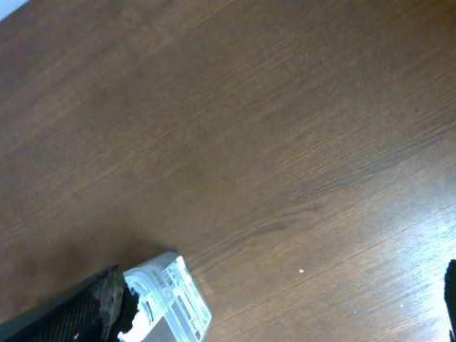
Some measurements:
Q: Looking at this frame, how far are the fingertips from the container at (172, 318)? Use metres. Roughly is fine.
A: 0.27 metres away.
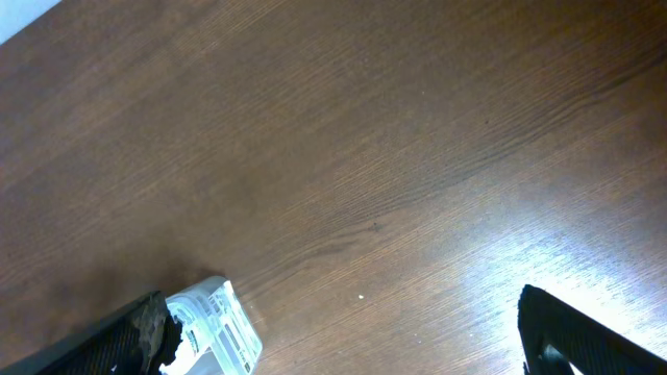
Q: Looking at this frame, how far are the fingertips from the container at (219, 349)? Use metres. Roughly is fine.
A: 0.27 metres away.
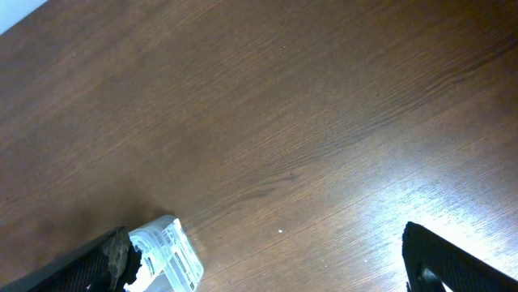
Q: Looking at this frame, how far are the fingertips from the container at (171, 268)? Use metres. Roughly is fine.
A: 0.27 metres away.
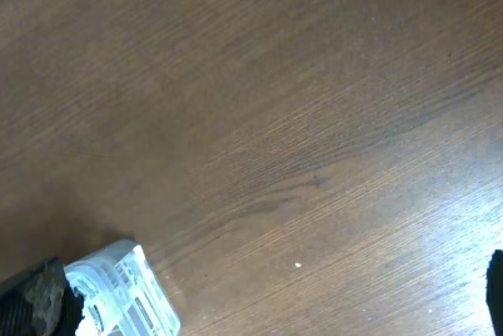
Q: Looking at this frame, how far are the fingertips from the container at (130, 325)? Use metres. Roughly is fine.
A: 0.27 metres away.
